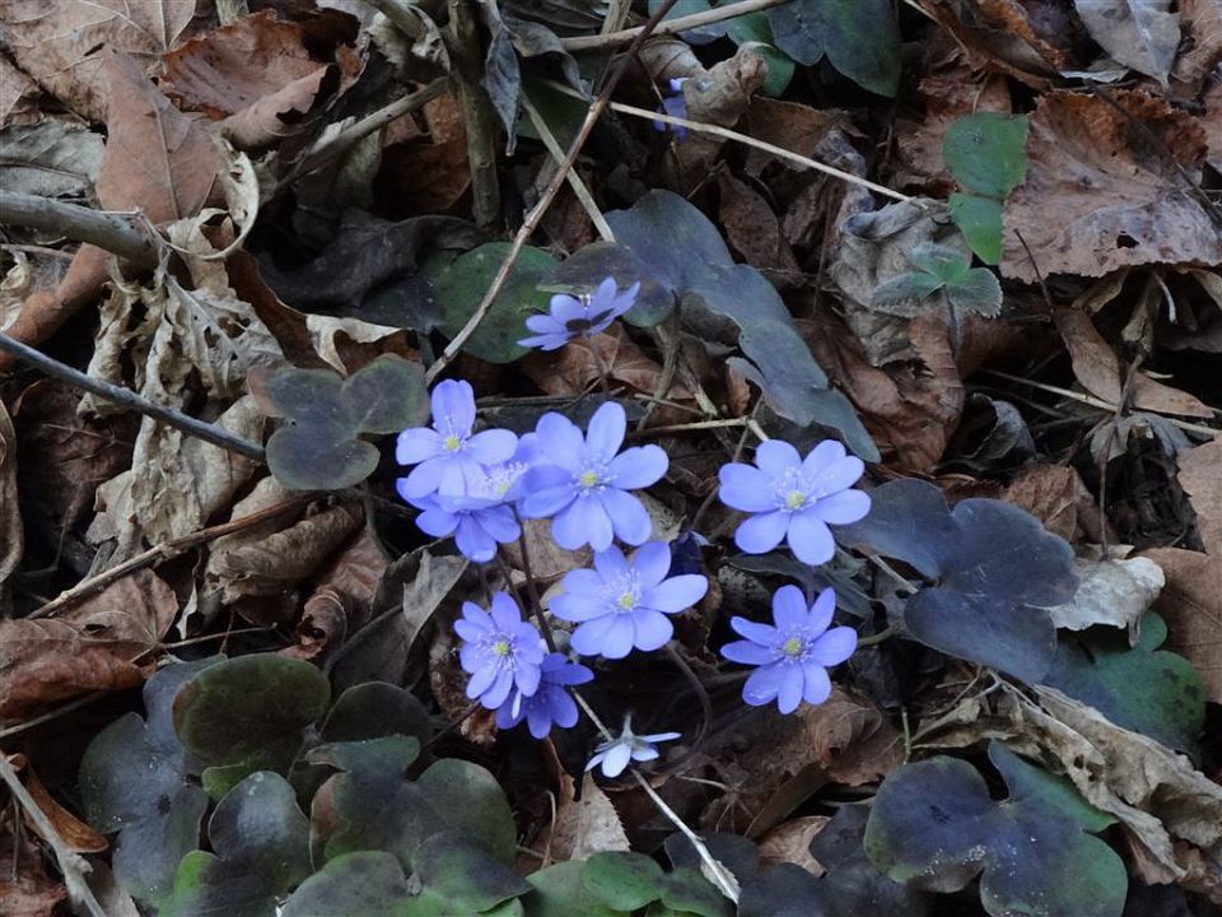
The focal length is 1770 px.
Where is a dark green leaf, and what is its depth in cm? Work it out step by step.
Location: (971, 573)
Endpoints: (872, 494), (1055, 639)
Apparent span = sqrt((1055 - 872)**2 + (639 - 494)**2) = 233 px
Physical span ~ 3.8 cm
Depth = focal length * physical span / apparent span = 1770 * 3.8 / 233 = 28.9 cm
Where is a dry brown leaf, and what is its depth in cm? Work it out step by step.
Location: (1110, 373)
Endpoints: (1054, 317), (1212, 417)
Apparent span = sqrt((1212 - 1054)**2 + (417 - 317)**2) = 187 px
Physical span ~ 3.7 cm
Depth = focal length * physical span / apparent span = 1770 * 3.7 / 187 = 35.0 cm
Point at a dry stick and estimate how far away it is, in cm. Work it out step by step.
Location: (166, 553)
Endpoints: (28, 617), (308, 494)
Apparent span = sqrt((308 - 28)**2 + (617 - 494)**2) = 306 px
Physical span ~ 5.5 cm
Depth = focal length * physical span / apparent span = 1770 * 5.5 / 306 = 31.8 cm
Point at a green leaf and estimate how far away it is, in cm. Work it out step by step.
Location: (733, 310)
Endpoints: (634, 205), (876, 460)
Apparent span = sqrt((876 - 634)**2 + (460 - 205)**2) = 352 px
Physical span ~ 6.3 cm
Depth = focal length * physical span / apparent span = 1770 * 6.3 / 352 = 31.7 cm
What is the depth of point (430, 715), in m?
0.30
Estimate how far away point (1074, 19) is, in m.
0.40
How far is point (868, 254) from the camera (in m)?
0.36
